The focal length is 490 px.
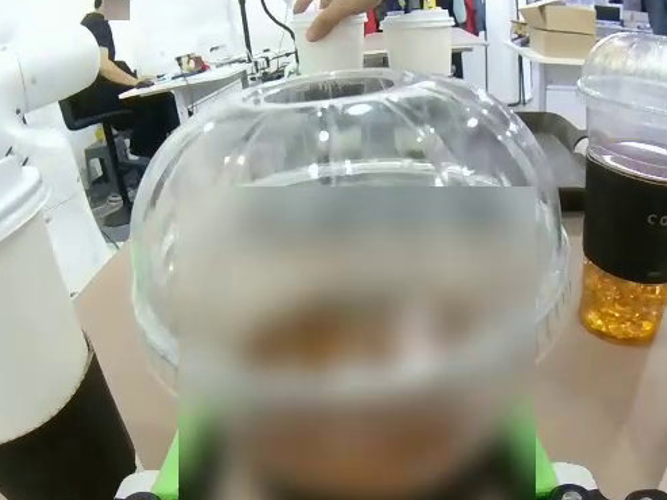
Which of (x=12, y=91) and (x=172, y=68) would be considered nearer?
(x=12, y=91)

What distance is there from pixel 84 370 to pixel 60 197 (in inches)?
22.05

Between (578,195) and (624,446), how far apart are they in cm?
25.6

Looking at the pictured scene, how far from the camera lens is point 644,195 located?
0.204 m

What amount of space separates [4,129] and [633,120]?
2.240 feet

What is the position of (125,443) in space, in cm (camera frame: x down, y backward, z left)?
(8.0, -18.2, 8.9)

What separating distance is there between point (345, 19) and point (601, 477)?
49.4 centimetres

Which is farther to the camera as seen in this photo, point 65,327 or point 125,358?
point 125,358

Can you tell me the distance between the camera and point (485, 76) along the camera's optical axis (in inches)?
160.13

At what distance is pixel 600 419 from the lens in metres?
0.214

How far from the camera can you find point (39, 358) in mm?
138

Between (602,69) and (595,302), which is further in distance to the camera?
(595,302)

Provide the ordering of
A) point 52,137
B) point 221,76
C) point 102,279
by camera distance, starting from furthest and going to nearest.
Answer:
point 221,76, point 52,137, point 102,279

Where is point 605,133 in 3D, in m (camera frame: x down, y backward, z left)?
(-0.059, -0.208, -0.131)

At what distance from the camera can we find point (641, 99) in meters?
0.185

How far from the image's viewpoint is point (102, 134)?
10.793 ft

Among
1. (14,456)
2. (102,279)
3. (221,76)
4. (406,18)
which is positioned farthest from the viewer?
(221,76)

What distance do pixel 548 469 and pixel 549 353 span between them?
0.185m

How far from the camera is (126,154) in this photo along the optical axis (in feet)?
9.488

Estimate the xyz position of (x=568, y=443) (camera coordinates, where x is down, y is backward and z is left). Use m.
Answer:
(0.093, -0.205, -0.114)

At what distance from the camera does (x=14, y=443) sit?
13.3 centimetres

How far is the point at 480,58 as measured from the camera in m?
3.999

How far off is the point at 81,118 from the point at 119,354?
2.730 meters
